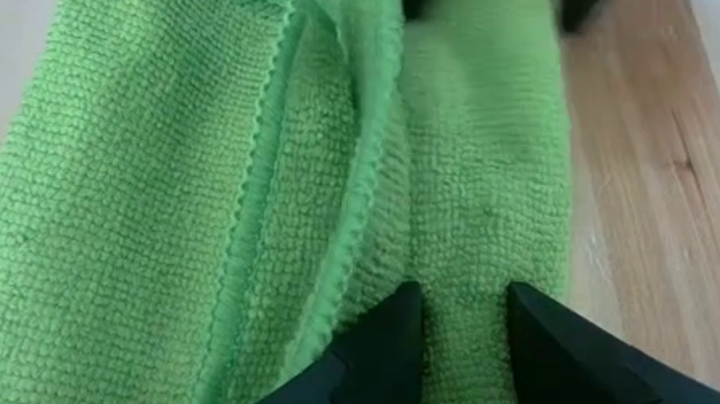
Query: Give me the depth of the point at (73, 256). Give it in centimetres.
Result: 10.8
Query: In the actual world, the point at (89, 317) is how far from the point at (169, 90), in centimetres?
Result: 5.2
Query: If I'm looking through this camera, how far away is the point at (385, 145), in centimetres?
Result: 10.7
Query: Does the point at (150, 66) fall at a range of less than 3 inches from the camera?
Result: No.
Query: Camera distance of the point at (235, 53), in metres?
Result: 0.129
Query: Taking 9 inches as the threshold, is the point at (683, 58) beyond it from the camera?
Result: No.
